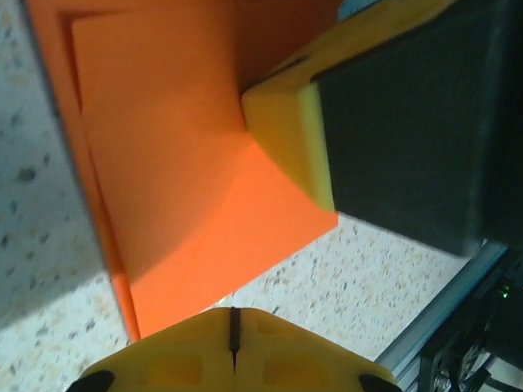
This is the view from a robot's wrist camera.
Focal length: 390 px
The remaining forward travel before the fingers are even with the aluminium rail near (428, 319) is 143 millimetres.
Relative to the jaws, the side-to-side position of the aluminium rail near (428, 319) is 141 millimetres right.
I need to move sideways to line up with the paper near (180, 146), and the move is 16 millimetres left.
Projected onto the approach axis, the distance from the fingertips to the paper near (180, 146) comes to 34 millimetres.
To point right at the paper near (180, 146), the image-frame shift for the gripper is up.
